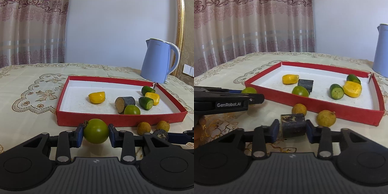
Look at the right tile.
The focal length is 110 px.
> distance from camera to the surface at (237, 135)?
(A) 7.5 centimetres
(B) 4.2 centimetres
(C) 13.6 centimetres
A
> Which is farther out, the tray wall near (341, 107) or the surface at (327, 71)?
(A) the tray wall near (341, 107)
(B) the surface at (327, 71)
B
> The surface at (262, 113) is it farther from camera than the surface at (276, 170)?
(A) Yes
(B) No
A
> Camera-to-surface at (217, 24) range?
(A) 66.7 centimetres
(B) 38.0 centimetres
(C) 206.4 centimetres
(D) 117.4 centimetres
A
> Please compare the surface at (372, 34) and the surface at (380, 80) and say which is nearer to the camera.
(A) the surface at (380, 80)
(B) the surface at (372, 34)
A
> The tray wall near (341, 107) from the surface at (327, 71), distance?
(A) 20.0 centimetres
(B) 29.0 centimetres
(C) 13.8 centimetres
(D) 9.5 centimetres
A
